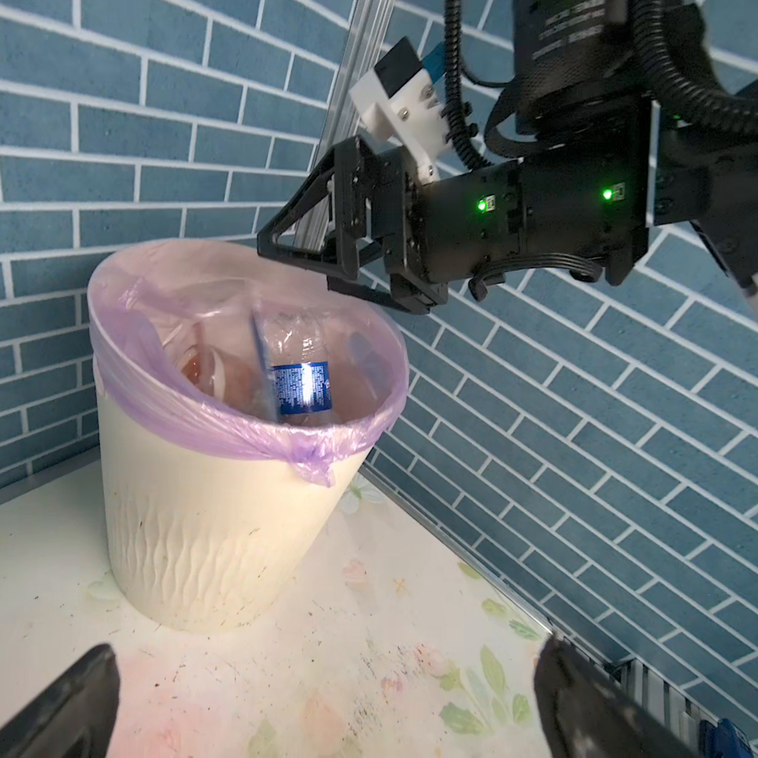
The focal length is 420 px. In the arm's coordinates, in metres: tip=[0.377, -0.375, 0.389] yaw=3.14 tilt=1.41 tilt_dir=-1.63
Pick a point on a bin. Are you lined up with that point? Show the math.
Bin: pixel (219, 525)
Where the gripper would land, going straight down: below the picture
Offset right in the picture ≈ -0.020 m
Offset up in the picture ≈ 0.169 m
Picture right, in the arm's axes = (cos(yaw), sin(yaw)) = (cos(3.14), sin(3.14)) = (-1.000, 0.002)
Picture up, in the arm's axes = (-sin(yaw), cos(yaw)) = (-0.002, -1.000)
Move = offset right * picture right + offset up * picture up = -0.020 * (-1.000, 0.002) + 0.169 * (-0.002, -1.000) = (0.020, -0.169) m
Target = tip + move = (0.377, -0.375) + (0.020, -0.169) = (0.397, -0.544) m
Length of the move = sqrt(0.020^2 + (-0.169)^2) = 0.170 m
Lined up (within 0.02 m)? 0.170 >= 0.02, so no
